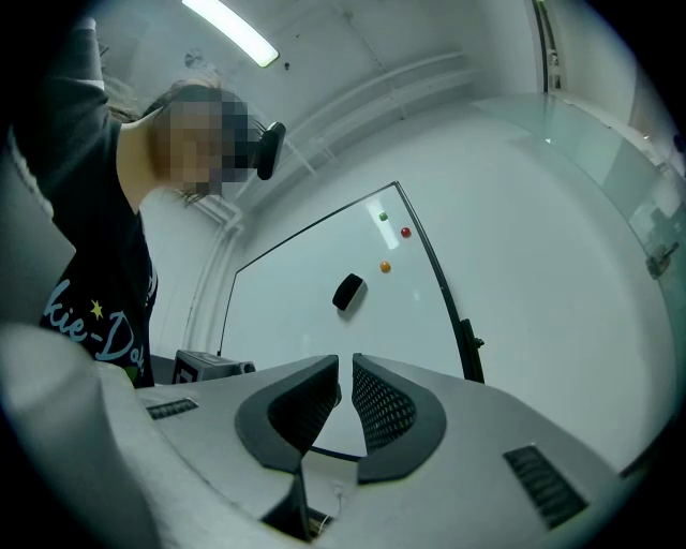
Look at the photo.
Q: Let me know the depth of the board at [311, 290]. Measure in millimeters. Number only.
A: 577
Q: Estimate the distance that separates the spot at pixel [411, 202] and the board at [311, 290]. Measure in millimeters. Number only.
A: 832
Q: What's the straight distance from the spot at pixel [413, 364] over to the spot at pixel [473, 239]? Measure in millimeters. Number only.
A: 691
Q: How far does the spot at pixel [224, 366] lie from the point of view of this shot? Measure in millimeters. Number only.
A: 181
Q: Which is closer to where the photo was taken from, the spot at pixel [296, 174] or the spot at pixel [413, 364]?
A: spot at pixel [413, 364]
Q: What depth does the camera see the spot at pixel [478, 235] at? Measure in millimeters. Number only.
A: 657
Q: Which is nearer to us in this shot, the spot at pixel [298, 179] or the spot at pixel [473, 239]?
A: spot at pixel [473, 239]
Q: Is the spot at pixel [411, 202] less than 400 mm from the camera?
A: No
